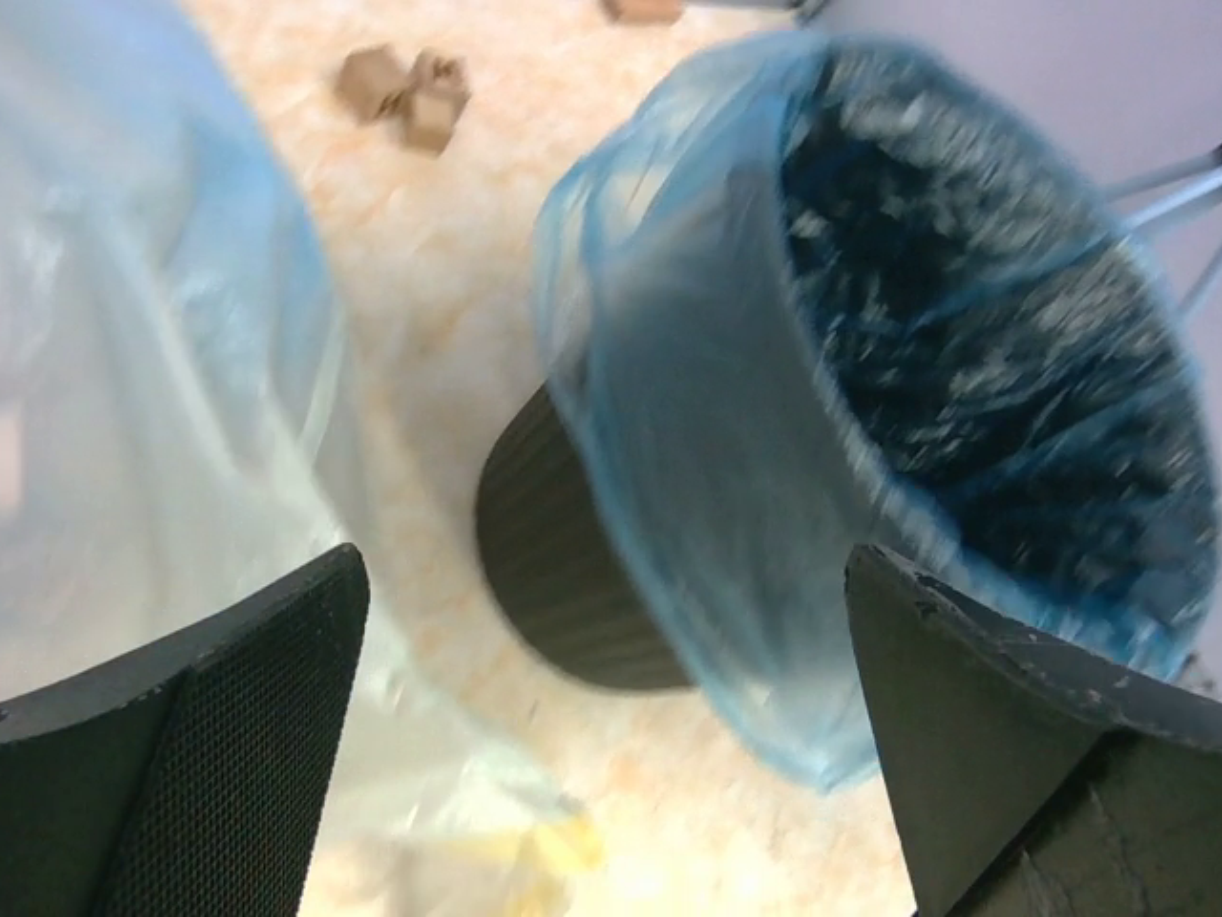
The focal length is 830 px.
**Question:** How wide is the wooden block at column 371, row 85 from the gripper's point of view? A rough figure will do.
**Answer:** 4 cm

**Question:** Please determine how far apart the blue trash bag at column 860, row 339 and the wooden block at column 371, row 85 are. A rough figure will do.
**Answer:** Close to 33 cm.

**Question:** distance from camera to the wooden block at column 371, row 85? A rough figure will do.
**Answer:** About 49 cm from the camera.

